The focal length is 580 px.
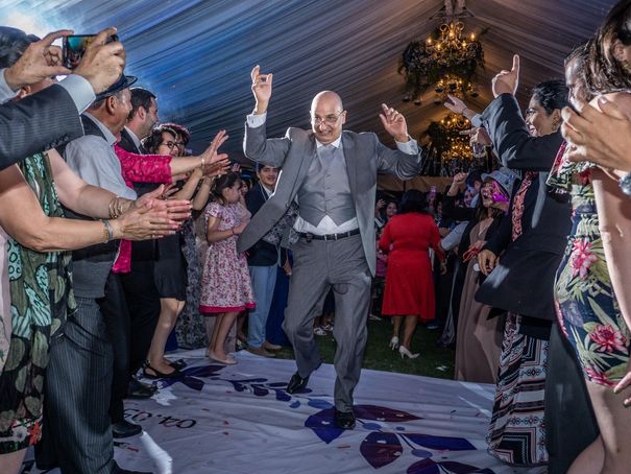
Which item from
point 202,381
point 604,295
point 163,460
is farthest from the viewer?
point 202,381

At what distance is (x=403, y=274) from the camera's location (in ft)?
18.5

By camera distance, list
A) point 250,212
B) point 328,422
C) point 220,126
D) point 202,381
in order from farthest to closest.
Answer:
point 220,126
point 250,212
point 202,381
point 328,422

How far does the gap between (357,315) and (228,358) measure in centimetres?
157

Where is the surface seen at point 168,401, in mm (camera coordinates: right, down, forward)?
(-857, 958, 3404)

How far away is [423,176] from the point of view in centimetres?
1330

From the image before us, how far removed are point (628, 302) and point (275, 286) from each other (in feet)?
15.2

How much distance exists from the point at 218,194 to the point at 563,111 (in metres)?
3.75

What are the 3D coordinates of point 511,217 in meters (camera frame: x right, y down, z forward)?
(0.86, -0.08, 2.57)

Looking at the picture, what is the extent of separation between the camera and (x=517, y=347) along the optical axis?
2.58 meters

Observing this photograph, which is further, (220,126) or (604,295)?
(220,126)

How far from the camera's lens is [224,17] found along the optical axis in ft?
16.0

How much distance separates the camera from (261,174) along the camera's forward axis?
5234 millimetres

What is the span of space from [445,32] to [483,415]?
5712mm

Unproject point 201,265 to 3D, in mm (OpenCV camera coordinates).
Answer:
(-1011, 255, 5189)

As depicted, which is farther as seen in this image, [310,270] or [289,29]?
[289,29]

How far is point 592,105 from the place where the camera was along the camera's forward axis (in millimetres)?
1279

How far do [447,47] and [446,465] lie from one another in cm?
623

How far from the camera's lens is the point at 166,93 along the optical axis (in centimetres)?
606

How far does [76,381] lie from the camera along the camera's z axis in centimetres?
191

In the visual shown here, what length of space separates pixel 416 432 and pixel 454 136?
862cm

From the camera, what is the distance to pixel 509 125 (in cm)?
211

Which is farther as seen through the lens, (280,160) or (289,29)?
(289,29)
